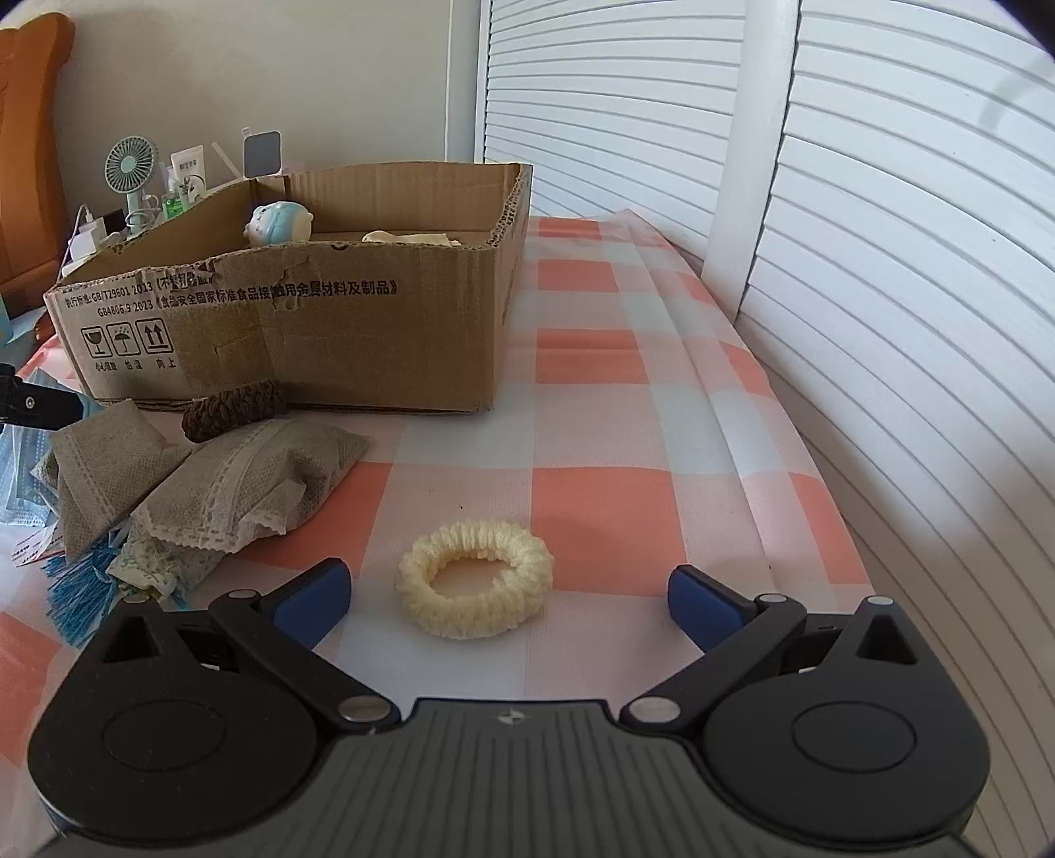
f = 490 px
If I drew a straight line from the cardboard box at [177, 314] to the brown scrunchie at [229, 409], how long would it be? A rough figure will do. 0.06 meters
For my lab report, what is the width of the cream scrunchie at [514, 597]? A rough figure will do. 0.05 meters
